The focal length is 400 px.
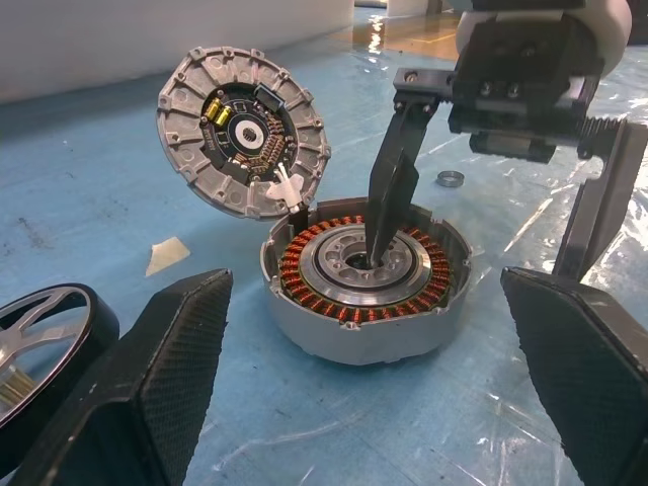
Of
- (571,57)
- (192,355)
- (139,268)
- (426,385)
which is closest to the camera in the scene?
(192,355)

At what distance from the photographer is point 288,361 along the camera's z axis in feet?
0.59

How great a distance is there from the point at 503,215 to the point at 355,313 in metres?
0.17

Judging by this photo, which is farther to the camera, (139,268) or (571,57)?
(139,268)

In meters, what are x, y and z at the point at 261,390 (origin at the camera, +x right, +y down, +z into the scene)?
(-0.028, 0.062, 0.167)

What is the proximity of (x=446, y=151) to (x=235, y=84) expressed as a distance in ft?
0.71

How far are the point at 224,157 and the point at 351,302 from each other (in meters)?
0.09

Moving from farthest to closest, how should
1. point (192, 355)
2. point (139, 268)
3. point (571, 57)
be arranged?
point (139, 268) → point (571, 57) → point (192, 355)

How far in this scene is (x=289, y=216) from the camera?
19.5 cm

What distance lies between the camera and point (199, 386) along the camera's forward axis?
0.08 meters

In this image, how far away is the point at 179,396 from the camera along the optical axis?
70 millimetres

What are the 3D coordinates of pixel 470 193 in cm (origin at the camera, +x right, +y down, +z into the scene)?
(10.5, -3.7, 29.3)

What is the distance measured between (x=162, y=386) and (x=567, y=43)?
0.16m

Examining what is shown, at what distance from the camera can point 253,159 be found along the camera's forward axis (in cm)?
19.7

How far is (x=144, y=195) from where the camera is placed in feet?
0.99

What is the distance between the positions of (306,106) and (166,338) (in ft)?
0.57

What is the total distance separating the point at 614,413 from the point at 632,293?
18.2 centimetres

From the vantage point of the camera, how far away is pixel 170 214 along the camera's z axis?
0.27 meters

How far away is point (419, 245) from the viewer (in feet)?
0.60

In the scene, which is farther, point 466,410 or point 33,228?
point 33,228

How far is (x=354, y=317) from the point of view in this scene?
0.15 metres

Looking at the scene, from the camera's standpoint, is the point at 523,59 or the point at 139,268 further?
the point at 139,268

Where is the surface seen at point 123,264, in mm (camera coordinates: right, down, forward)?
(-121, 12, 232)
